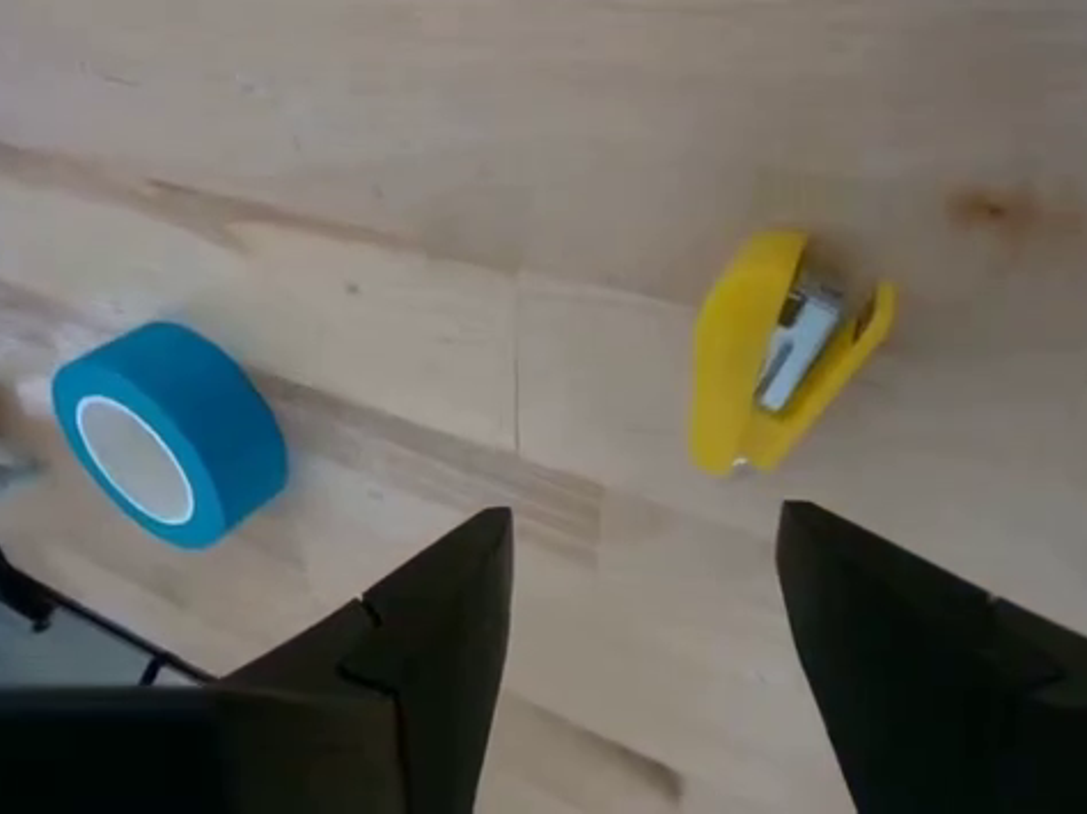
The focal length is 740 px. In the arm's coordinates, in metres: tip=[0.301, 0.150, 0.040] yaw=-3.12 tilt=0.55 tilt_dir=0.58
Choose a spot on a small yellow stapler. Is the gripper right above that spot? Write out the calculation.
Small yellow stapler: pixel (785, 347)
Spot straight below the gripper: (702, 439)
Offset right in the picture ≈ 0.010 m
Offset up in the picture ≈ 0.019 m
Picture right, in the arm's axes = (cos(yaw), sin(yaw)) = (cos(-3.12), sin(-3.12)) = (-1.000, -0.022)
Picture up, in the arm's axes = (-sin(yaw), cos(yaw)) = (0.022, -1.000)
Move = offset right × picture right + offset up × picture up = 0.010 × (-1.000, -0.022) + 0.019 × (0.022, -1.000) = (-0.010, -0.019) m
Target = tip + move = (0.301, 0.150) + (-0.010, -0.019) = (0.291, 0.131) m
Length of the move = √((-0.010)² + (-0.019)²) = 0.021 m
Lined up (within 0.02 m)? 0.021 ≥ 0.02, so no
